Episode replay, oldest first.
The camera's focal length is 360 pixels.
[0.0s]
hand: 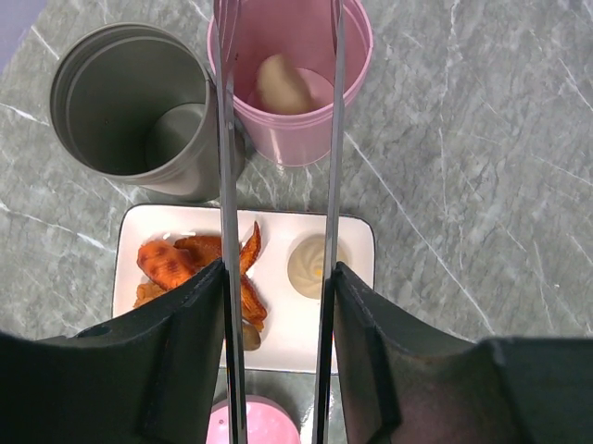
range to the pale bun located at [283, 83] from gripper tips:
20.5 cm.
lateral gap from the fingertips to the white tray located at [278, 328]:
Left by 1.2 cm.
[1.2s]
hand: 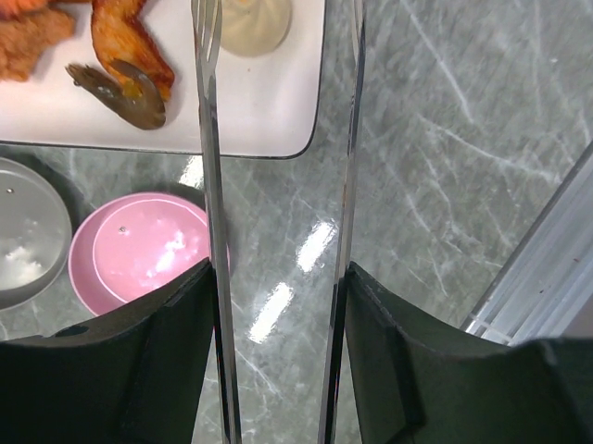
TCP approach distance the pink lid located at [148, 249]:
8.3 cm.
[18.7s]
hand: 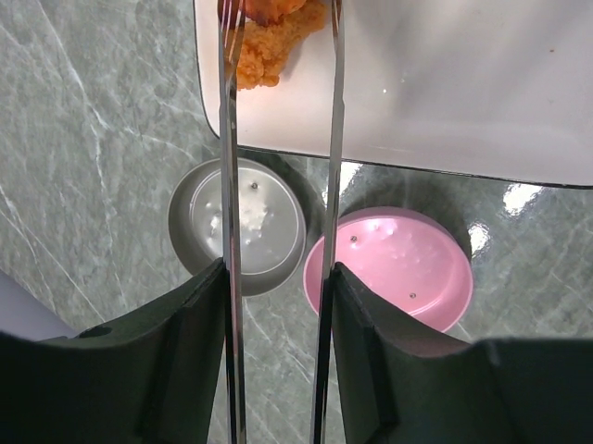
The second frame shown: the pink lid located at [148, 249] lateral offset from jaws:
Left by 11.1 cm.
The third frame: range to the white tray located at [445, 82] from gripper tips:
14.5 cm.
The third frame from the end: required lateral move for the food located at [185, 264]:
Left.
